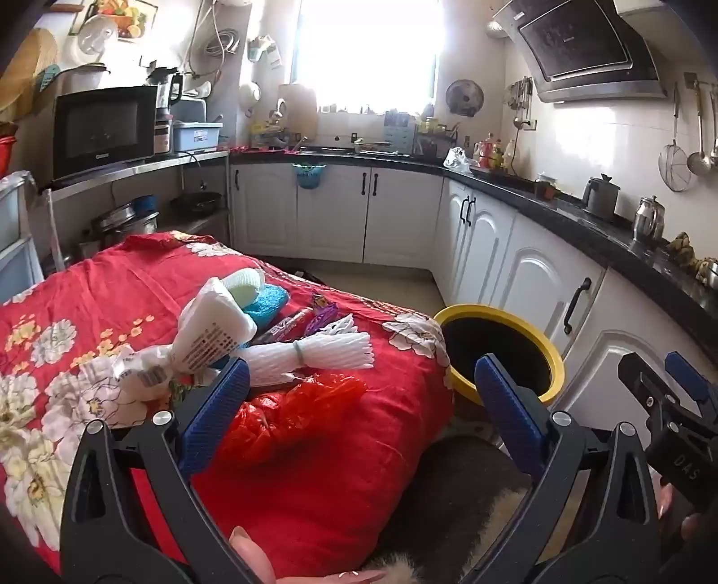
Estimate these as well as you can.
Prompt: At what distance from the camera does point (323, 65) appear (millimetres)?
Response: around 1621 millimetres

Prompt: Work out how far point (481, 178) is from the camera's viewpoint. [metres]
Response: around 1.003 metres

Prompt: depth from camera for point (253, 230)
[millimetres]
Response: around 1630 millimetres

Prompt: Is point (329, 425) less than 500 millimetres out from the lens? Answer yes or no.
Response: yes

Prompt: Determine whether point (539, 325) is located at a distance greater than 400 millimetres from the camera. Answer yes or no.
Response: yes

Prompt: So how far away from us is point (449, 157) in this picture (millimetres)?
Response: around 1489 millimetres

